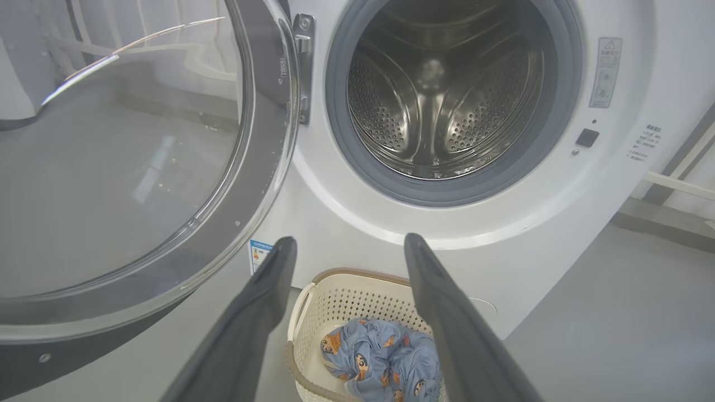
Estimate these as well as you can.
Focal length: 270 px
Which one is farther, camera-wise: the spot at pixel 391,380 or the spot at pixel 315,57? The spot at pixel 391,380.
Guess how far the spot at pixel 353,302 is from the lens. ~56.2 centimeters.
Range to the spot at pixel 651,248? ~105.2 centimeters.
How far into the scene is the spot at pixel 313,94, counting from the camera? ~38.5 centimeters.
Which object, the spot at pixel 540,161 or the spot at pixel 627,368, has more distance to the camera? The spot at pixel 627,368.
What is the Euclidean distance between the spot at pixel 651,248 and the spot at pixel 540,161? ~117.0 centimeters.
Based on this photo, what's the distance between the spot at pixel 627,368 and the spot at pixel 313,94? ~89.3 centimeters.
